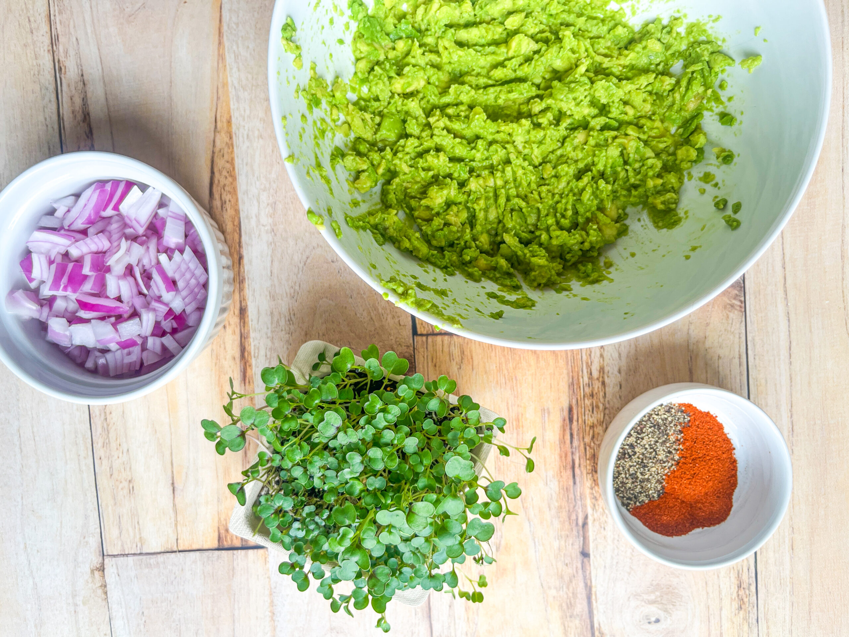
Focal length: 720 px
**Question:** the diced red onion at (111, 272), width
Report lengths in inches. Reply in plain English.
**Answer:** The width across the diced red onion at (111, 272) works out to 3.0 inches.

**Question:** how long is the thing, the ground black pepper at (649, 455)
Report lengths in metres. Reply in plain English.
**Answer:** Along its longest axis, the ground black pepper at (649, 455) measures 0.046 metres.

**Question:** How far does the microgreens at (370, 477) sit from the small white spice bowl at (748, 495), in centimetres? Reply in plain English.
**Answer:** A string stretched from the small white spice bowl at (748, 495) to the microgreens at (370, 477) would measure 15.9 centimetres.

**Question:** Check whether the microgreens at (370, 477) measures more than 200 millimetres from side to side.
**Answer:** no

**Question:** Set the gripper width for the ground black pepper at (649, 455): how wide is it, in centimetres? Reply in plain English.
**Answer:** The breadth of the ground black pepper at (649, 455) is about 2.3 centimetres.

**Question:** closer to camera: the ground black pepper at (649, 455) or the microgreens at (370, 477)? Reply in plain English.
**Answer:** Of the ground black pepper at (649, 455) and the microgreens at (370, 477), the one in front from the camera's view is the microgreens.

